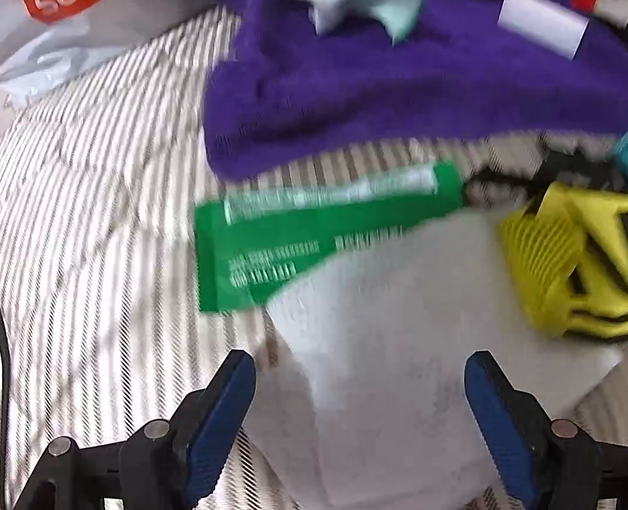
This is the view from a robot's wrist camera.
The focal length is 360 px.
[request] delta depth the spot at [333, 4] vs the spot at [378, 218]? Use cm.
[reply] 4.7
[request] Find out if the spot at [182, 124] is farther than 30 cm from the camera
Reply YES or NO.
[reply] NO
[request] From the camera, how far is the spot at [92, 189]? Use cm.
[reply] 17.8
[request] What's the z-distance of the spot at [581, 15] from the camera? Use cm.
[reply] 23.8
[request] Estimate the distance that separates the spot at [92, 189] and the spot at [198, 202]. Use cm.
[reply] 7.5
